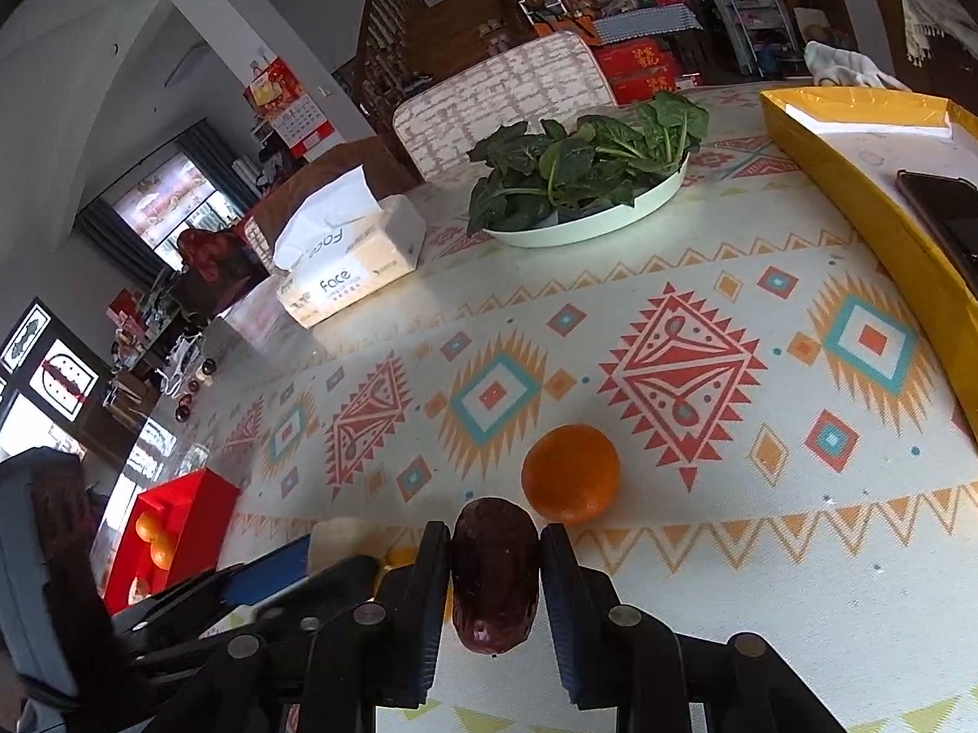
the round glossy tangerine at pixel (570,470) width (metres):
0.034
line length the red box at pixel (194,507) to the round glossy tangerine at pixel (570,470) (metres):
0.277
